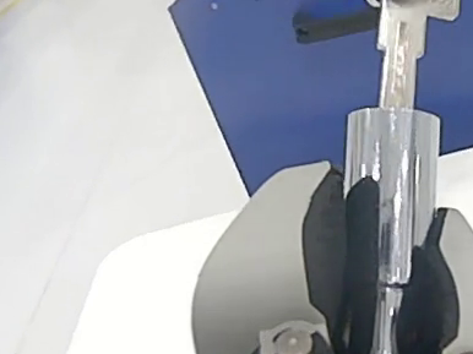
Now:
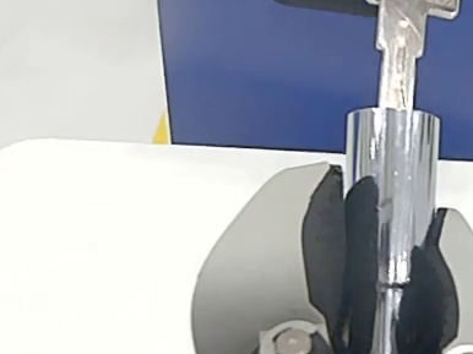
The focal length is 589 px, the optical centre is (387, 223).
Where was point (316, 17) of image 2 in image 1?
[340, 44]
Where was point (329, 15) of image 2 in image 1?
[350, 38]
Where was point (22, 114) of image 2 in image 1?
[134, 220]
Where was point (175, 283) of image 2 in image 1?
hidden
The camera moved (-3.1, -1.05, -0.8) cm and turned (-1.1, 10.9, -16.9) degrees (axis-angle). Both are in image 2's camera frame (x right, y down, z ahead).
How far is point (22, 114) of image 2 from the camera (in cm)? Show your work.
In image 1: (134, 220)
Lens distortion: too large to triangulate
Depth ≈ 167.4 cm
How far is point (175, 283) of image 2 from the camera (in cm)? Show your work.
In image 1: hidden, so can't triangulate
Depth ≈ 49.8 cm
